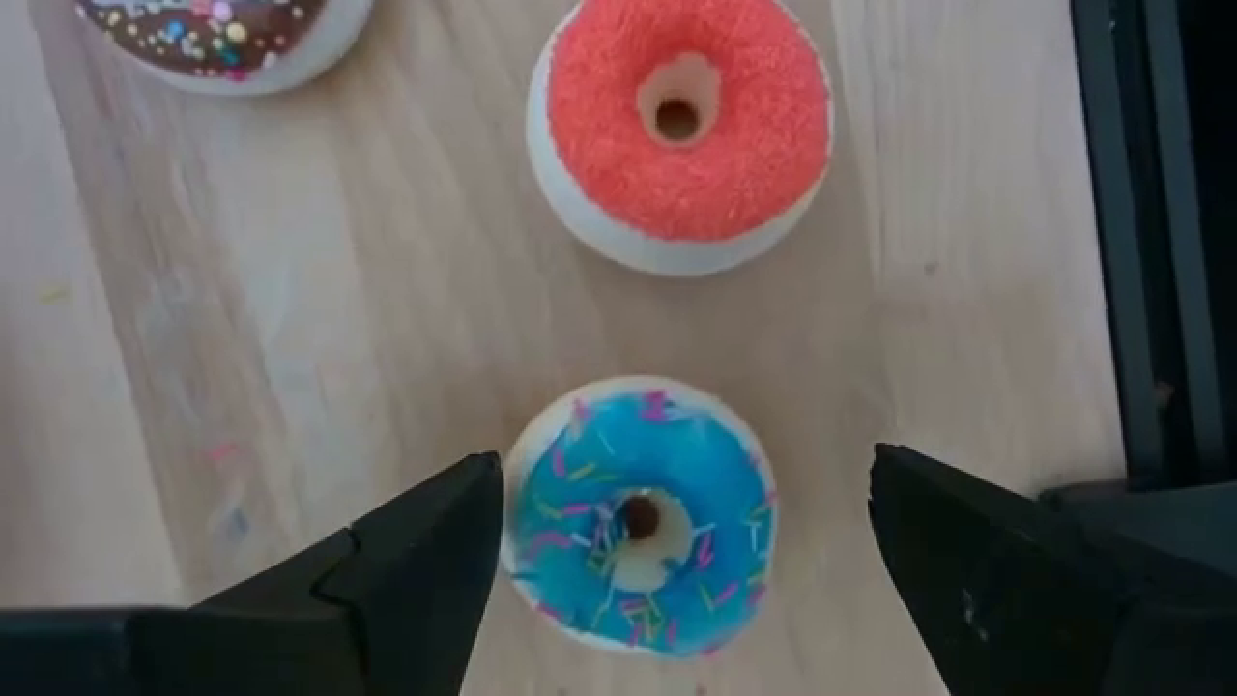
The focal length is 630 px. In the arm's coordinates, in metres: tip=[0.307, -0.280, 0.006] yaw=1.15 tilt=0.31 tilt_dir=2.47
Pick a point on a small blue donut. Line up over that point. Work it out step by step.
Small blue donut: at (638, 521)
Going straight down, the gripper lands at: (681, 464)
Offset right in the picture: about -0.008 m
Offset up in the picture: about -0.010 m
Picture right, in the arm's axes = (cos(yaw), sin(yaw)) = (cos(1.15), sin(1.15)) = (0.408, 0.913)
Picture up, in the arm's axes = (-sin(yaw), cos(yaw)) = (-0.913, 0.408)
Move = offset right * picture right + offset up * picture up = -0.008 * (0.408, 0.913) + (-0.010) * (-0.913, 0.408) = (0.006, -0.011) m
New position = tip + move = (0.307, -0.280) + (0.006, -0.011) = (0.313, -0.291) m
Length of the move = sqrt(0.006^2 + (-0.011)^2) = 0.013 m
Lined up before the move (within 0.02 m)? 0.013 < 0.02, so yes
